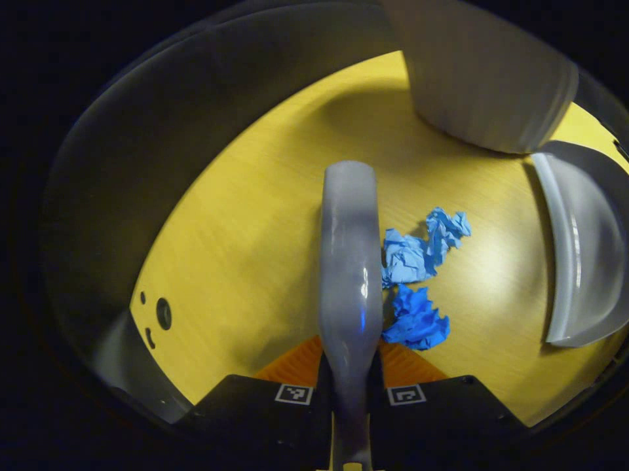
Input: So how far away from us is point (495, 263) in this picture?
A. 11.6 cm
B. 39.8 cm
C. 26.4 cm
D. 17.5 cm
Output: A
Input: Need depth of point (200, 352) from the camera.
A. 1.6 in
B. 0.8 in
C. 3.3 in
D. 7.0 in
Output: D
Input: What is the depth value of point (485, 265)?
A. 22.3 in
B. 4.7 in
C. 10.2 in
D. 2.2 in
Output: B
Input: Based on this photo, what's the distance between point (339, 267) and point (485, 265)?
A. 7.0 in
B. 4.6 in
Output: B
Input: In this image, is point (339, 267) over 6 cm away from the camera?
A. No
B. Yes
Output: B
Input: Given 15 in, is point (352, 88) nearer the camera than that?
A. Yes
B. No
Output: A
